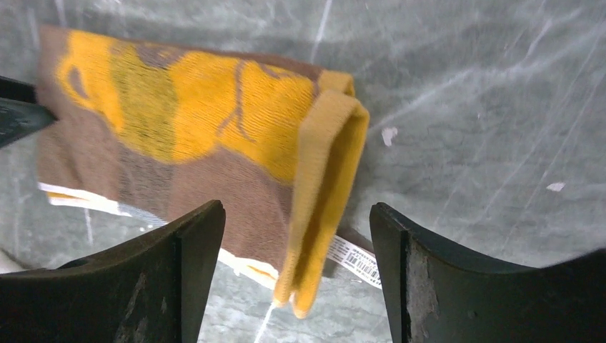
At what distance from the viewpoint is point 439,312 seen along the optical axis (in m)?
0.070

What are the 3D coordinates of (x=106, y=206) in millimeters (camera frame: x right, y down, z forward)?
(-154, 27, 234)

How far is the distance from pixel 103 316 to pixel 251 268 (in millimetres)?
129

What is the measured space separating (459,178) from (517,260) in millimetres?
48

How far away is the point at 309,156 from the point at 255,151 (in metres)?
0.043

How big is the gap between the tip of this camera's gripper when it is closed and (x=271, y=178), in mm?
26

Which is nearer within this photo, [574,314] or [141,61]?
[574,314]

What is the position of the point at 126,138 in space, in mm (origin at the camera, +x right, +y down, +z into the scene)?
(-126, -21, 213)

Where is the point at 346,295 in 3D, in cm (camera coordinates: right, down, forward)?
(2.3, 7.6, 18.7)

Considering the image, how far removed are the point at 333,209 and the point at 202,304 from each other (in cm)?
7.0

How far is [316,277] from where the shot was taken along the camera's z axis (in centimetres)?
16.2

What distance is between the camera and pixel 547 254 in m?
0.141

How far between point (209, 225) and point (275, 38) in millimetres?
110

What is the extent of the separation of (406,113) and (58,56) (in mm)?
234

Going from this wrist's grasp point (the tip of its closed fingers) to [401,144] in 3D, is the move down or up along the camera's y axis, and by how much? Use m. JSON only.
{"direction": "up", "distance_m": 0.032}

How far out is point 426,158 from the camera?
0.155m

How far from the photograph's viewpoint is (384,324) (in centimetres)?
18.1

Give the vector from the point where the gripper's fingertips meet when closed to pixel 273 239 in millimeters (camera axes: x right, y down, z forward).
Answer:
(-14, 20, 25)

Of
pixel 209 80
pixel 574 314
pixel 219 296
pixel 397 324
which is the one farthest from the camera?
pixel 219 296

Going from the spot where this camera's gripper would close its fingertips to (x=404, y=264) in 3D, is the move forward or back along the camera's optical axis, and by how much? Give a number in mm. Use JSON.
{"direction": "back", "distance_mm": 54}

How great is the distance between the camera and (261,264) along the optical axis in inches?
7.18

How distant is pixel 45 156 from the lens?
238 millimetres

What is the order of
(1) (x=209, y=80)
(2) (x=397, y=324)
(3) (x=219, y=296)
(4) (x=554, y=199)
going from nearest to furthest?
(2) (x=397, y=324) → (4) (x=554, y=199) → (1) (x=209, y=80) → (3) (x=219, y=296)

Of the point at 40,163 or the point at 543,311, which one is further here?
the point at 40,163

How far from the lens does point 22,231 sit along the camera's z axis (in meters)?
0.328

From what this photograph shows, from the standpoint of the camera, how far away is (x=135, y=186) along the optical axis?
0.724 ft
